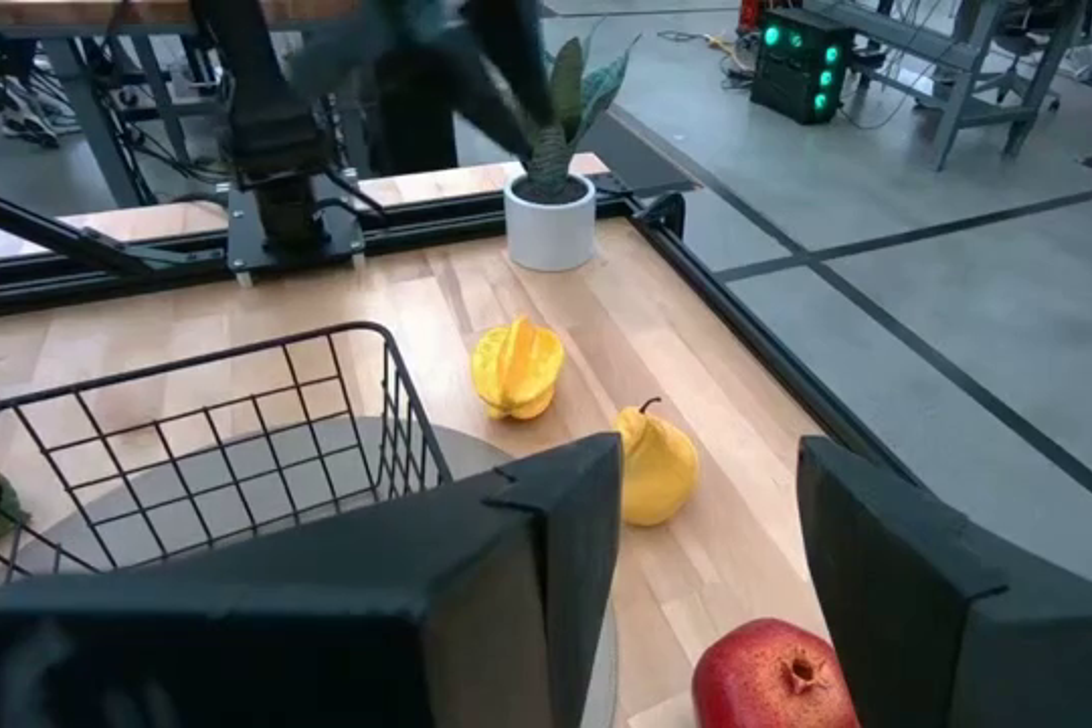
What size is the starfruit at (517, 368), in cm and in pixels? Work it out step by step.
True size ≈ 8.0 cm
Opposite edges: (517, 320), (517, 417)
Size in pixels = 417 - 320 = 97 px
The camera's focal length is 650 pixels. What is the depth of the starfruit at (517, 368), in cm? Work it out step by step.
Distance = focal length × true size / size in pixels = 650 × 8.0 / 97 = 53.6 cm
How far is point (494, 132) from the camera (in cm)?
36.6
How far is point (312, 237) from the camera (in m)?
0.662
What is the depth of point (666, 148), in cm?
337.5
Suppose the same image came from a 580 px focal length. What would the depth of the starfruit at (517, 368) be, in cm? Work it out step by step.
Distance = focal length × true size / size in pixels = 580 × 8.0 / 97 = 47.8 cm
